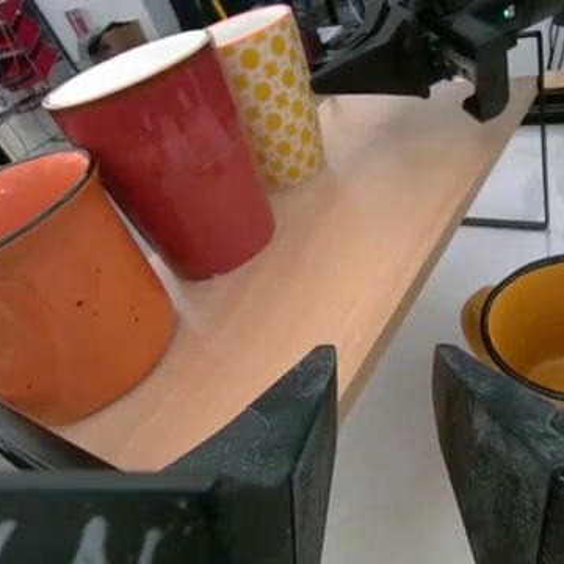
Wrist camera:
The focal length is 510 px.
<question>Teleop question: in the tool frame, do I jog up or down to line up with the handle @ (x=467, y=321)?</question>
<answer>down</answer>
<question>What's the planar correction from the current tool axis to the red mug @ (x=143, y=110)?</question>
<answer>left 10.6 centimetres, then up 5.2 centimetres</answer>
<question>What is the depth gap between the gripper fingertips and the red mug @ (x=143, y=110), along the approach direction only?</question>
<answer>15.8 centimetres</answer>
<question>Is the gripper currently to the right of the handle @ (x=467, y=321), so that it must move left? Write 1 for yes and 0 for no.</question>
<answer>0</answer>
